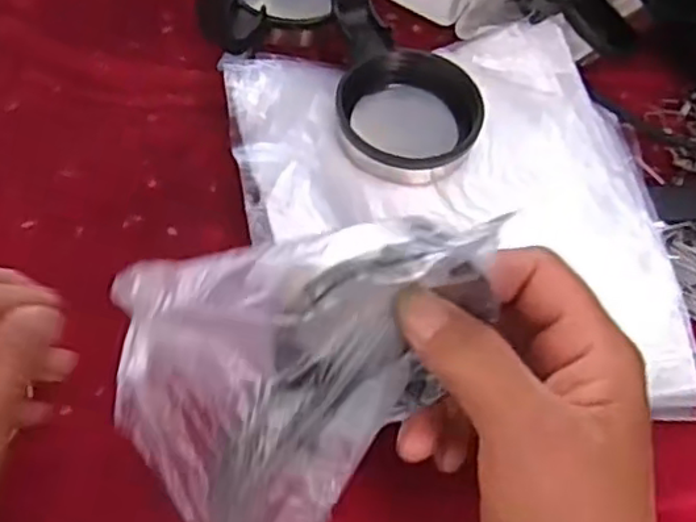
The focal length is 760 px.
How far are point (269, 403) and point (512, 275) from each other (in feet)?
0.30

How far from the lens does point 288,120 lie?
371 millimetres

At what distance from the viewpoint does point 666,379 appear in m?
0.34

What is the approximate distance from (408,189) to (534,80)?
9.7 cm

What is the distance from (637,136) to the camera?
1.331 ft

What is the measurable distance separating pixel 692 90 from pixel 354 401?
28.6cm

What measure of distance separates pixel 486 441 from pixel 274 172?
167 millimetres

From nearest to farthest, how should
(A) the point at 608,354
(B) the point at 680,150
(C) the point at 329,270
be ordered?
(C) the point at 329,270
(A) the point at 608,354
(B) the point at 680,150

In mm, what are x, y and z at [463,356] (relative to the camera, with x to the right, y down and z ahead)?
(36, 30, 241)

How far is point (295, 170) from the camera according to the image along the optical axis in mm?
352

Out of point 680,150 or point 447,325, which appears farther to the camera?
point 680,150

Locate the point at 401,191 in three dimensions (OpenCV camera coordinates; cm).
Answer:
(2.5, -3.4, 36.6)

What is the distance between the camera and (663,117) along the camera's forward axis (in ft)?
1.35

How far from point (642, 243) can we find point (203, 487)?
237 millimetres

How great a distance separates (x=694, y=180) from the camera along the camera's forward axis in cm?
39.2

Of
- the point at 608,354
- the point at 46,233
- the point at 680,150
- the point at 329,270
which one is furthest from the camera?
the point at 680,150

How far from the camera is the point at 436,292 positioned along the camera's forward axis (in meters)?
0.25

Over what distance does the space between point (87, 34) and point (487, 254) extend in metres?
0.29

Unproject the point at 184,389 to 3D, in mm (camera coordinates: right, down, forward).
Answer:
(-50, 39, 226)

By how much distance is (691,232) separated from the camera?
0.38m

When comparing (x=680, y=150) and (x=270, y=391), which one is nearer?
(x=270, y=391)

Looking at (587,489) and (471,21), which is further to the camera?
(471,21)

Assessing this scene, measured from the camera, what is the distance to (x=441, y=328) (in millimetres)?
244
